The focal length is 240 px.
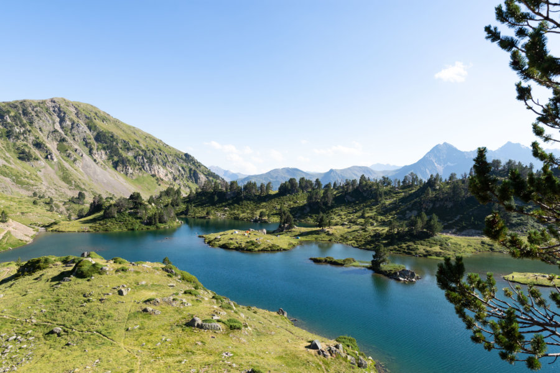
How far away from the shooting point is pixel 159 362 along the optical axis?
2519cm

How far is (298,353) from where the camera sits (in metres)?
33.7

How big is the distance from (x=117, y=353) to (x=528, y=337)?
90496 millimetres

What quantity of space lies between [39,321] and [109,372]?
16.4 metres

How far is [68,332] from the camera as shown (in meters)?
29.0

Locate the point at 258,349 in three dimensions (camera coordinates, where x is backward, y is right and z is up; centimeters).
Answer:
(-3250, -289, -2194)

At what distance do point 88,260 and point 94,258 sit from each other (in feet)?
33.1

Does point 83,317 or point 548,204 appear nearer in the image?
point 548,204

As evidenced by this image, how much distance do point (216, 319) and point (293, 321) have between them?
2761 cm

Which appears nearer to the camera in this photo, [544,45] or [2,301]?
[544,45]

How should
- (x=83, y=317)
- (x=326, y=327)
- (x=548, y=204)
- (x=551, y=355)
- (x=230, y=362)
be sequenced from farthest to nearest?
(x=326, y=327), (x=83, y=317), (x=230, y=362), (x=548, y=204), (x=551, y=355)

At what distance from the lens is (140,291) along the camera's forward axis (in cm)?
4291

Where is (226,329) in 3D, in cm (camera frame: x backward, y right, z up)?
(-3503, -773, -2076)

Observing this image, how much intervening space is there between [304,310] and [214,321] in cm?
3543

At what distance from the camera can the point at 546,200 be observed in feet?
39.3

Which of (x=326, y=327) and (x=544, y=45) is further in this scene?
(x=326, y=327)

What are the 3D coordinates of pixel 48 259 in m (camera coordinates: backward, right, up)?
(-53.66, -51.60, -16.28)

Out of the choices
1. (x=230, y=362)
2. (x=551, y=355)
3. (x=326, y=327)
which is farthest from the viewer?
(x=326, y=327)

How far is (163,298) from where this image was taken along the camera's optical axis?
133 feet

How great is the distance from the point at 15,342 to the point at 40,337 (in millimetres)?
1970

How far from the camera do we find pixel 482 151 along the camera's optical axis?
11195mm

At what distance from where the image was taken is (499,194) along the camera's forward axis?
1133 cm

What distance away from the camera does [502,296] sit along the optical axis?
74188mm
